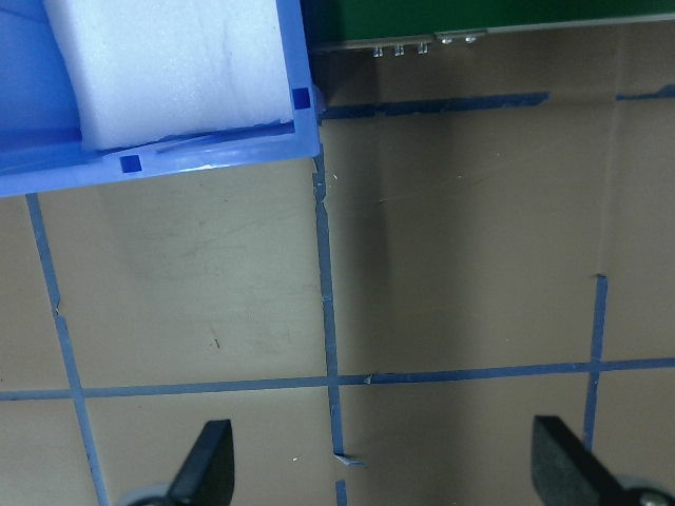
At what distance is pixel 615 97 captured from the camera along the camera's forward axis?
381 mm

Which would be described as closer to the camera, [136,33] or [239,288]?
[136,33]

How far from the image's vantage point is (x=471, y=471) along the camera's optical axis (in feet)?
1.574

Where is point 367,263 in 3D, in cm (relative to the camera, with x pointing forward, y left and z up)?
(42.0, -2.3, -0.7)

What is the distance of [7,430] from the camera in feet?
1.546

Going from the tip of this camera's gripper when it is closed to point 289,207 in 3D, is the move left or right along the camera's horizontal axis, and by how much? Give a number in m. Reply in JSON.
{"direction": "left", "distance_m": 0.055}

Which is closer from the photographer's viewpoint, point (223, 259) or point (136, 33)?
point (136, 33)

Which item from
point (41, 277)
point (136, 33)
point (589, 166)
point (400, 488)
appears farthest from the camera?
point (400, 488)

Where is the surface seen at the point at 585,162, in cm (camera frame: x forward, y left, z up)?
(39.5, -19.9, 7.5)

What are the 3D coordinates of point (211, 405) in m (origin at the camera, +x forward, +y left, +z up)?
(0.461, 0.121, -0.142)

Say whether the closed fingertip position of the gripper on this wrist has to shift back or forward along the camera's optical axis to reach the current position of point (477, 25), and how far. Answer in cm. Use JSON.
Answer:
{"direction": "forward", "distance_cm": 13.8}

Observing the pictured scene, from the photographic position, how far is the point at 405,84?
0.379 metres

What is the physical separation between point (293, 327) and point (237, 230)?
0.327 ft

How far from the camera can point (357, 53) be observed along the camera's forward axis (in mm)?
373

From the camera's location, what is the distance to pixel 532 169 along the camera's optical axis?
1.302ft

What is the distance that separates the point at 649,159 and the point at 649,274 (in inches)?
3.92

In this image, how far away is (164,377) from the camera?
0.454 meters

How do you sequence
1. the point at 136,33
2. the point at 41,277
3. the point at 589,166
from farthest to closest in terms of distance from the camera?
the point at 41,277 → the point at 589,166 → the point at 136,33

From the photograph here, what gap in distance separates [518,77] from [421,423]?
12.42 inches

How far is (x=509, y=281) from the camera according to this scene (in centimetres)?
42.4

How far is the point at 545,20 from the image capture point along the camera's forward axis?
29.7 cm

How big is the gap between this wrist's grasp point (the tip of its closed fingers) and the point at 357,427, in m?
0.324

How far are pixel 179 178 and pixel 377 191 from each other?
0.162m

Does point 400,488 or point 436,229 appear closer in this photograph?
point 436,229

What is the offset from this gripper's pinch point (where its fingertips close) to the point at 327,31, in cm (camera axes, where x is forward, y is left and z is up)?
(13.9, 2.0, 19.4)

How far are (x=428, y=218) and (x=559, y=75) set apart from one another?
0.148 meters

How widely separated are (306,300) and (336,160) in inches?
4.92
